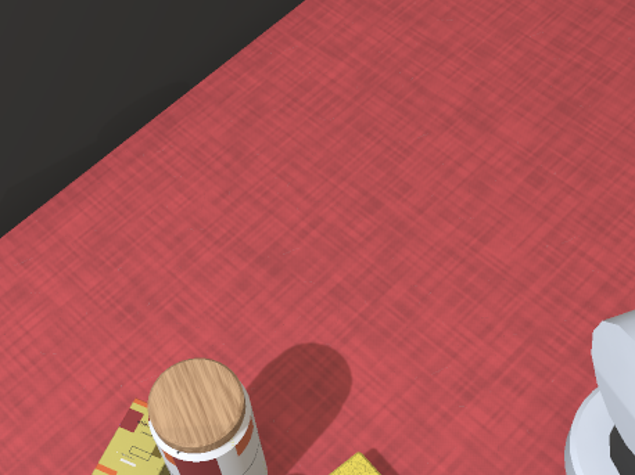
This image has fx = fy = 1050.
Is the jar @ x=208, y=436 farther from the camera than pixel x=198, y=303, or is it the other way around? pixel x=198, y=303
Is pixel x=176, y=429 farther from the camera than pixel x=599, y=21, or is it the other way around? pixel x=599, y=21
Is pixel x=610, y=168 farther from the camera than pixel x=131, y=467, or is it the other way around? pixel x=610, y=168
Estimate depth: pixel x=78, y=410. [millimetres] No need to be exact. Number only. 858
